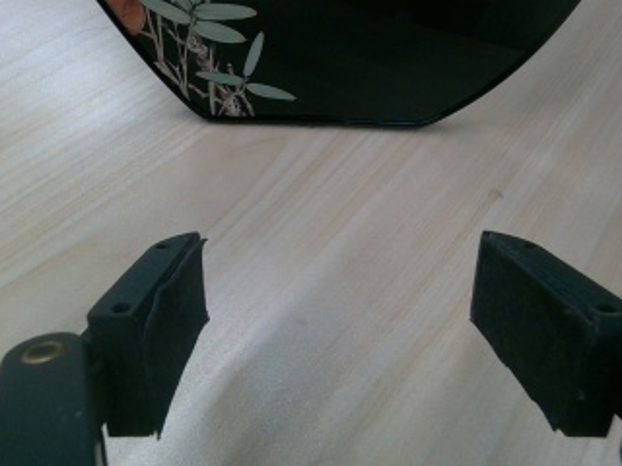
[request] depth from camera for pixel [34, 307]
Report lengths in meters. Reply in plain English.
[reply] 0.139 metres, roughly.
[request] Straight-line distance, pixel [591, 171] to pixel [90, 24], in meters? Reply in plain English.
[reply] About 0.259 metres.
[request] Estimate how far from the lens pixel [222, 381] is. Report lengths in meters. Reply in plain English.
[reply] 0.133 metres, roughly.
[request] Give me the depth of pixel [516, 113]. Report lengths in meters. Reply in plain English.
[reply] About 0.208 metres from the camera.
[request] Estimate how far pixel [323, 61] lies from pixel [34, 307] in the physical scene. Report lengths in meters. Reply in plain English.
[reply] That's roughly 0.139 metres.
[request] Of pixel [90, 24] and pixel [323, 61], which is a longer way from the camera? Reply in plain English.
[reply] Looks like pixel [90, 24].
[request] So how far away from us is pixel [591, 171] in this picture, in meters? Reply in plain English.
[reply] I'd estimate 0.191 metres.
